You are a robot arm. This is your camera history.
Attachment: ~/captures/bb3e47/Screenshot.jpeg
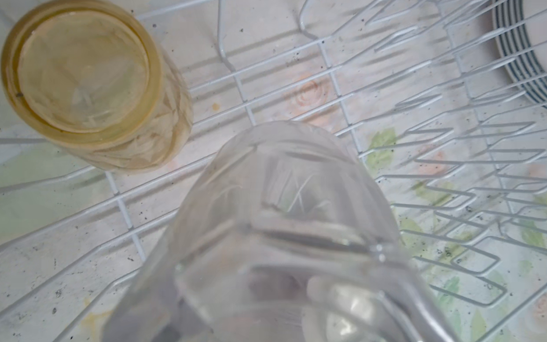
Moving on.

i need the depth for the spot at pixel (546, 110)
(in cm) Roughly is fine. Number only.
36
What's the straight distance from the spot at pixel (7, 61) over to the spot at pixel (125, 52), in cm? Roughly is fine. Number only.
4
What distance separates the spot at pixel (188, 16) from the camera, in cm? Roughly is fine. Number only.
25
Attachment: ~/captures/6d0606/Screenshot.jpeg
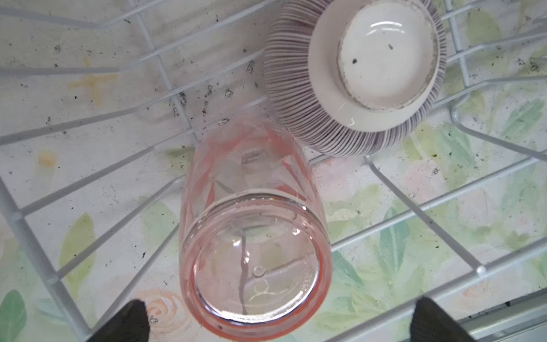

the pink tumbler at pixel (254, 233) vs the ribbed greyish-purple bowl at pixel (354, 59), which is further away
ribbed greyish-purple bowl
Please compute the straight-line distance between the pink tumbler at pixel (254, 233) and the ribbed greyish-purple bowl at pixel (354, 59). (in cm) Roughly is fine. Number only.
9
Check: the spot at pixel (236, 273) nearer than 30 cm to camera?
Yes.
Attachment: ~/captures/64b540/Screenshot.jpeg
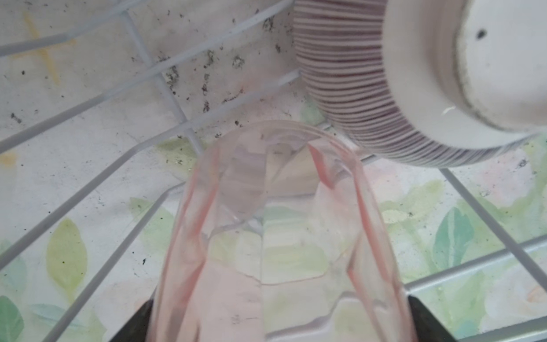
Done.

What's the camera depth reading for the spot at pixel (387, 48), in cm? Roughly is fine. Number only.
8
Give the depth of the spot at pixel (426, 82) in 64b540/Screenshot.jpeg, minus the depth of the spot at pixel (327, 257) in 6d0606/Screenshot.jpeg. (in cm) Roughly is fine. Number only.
-4
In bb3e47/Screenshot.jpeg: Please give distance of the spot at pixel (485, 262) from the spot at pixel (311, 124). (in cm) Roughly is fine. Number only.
25
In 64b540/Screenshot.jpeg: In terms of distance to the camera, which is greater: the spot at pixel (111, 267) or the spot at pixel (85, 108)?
spot at pixel (111, 267)
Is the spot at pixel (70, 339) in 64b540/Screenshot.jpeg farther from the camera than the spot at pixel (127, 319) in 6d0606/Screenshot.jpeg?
Yes.
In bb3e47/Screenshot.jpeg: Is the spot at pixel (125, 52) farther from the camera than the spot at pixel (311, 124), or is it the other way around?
spot at pixel (311, 124)
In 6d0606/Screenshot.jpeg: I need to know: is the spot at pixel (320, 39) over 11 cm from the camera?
Yes.
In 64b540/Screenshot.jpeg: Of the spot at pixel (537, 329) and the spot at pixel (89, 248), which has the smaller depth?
spot at pixel (89, 248)
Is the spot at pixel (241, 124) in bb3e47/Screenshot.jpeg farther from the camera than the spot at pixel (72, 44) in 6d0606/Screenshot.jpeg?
Yes.
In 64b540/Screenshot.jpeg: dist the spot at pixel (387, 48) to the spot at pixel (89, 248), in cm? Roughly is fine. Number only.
20
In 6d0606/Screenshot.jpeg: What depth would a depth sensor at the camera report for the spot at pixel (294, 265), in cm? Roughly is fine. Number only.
12
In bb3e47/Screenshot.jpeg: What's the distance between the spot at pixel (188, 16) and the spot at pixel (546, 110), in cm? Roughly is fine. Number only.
43
